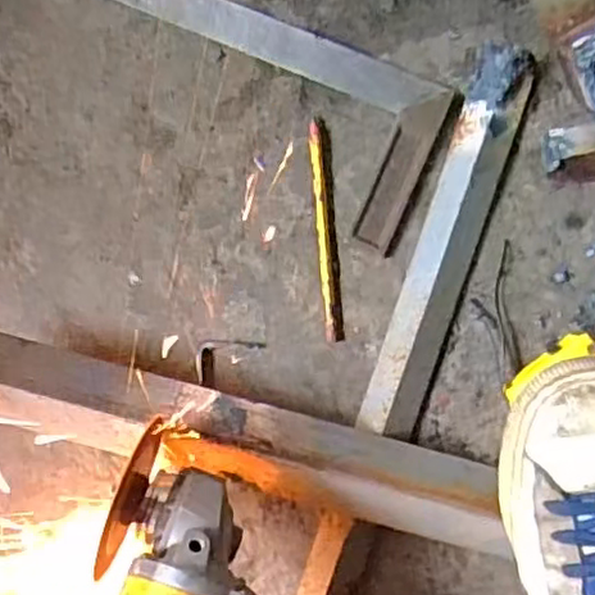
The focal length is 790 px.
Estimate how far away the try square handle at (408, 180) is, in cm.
49.9
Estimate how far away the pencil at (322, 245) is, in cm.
50.6
